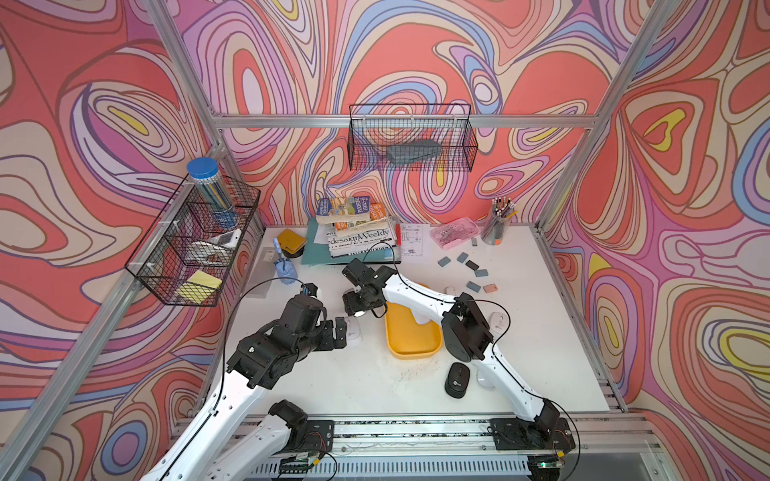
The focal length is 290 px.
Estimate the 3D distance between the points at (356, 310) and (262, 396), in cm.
41.9
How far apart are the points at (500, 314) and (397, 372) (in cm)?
38.4
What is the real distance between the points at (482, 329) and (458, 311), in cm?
6.4
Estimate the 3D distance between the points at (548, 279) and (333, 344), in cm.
83.0
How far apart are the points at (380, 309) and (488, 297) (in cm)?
37.2
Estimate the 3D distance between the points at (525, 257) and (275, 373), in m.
0.984
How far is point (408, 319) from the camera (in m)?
0.930
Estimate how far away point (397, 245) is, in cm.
112.0
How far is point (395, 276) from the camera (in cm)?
73.1
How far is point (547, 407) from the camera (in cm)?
66.4
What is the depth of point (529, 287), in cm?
103.3
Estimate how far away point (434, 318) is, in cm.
64.4
